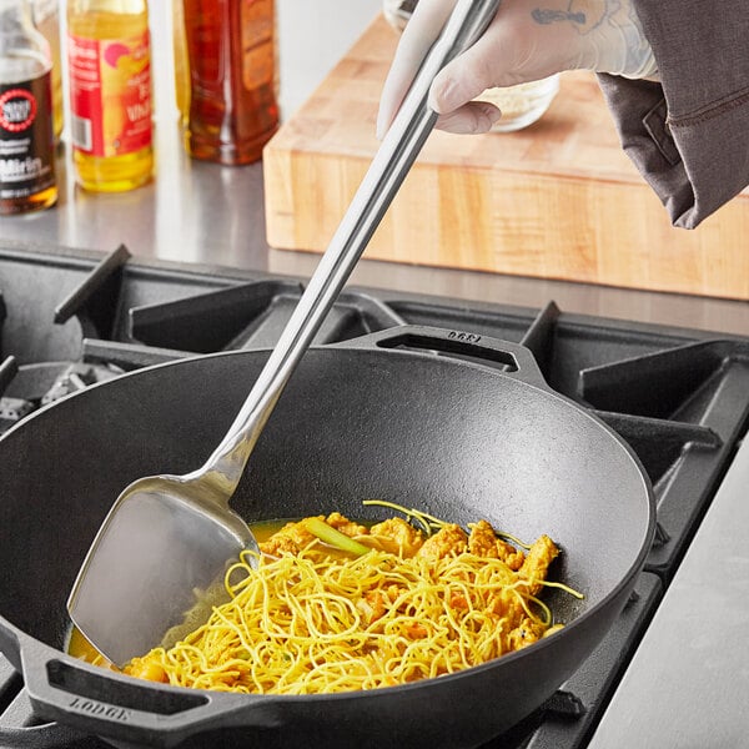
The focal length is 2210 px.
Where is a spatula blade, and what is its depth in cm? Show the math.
Location: (149, 572)
Endpoints: (88, 638), (204, 507)
Size in pixels = √((204 − 88)² + (638 − 507)²) = 175 px
Physical size ≈ 8.7 cm
Distance = focal length × physical size ÷ size in pixels = 2210 × 8.7 ÷ 175 = 109.9 cm
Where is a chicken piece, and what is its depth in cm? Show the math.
Location: (538, 563)
Endpoints: (528, 589), (548, 537)
Size in pixels = √((548 − 528)² + (589 − 537)²) = 56 px
Physical size ≈ 2.9 cm
Distance = focal length × physical size ÷ size in pixels = 2210 × 2.9 ÷ 56 = 114.4 cm
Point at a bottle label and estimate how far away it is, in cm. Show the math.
Location: (110, 94)
Endpoints: (109, 40), (111, 155)
Size in pixels = √((111 − 109)² + (155 − 40)²) = 115 px
Physical size ≈ 8.3 cm
Distance = focal length × physical size ÷ size in pixels = 2210 × 8.3 ÷ 115 = 159.5 cm
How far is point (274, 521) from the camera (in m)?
1.232
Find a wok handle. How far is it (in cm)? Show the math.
Location: (134, 704)
Endpoints: (26, 687), (276, 724)
Size in pixels = √((276 − 26)² + (724 − 687)²) = 253 px
Physical size ≈ 10.2 cm
Distance = focal length × physical size ÷ size in pixels = 2210 × 10.2 ÷ 253 = 89.1 cm
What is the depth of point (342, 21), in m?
1.832
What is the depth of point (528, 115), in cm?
154.3
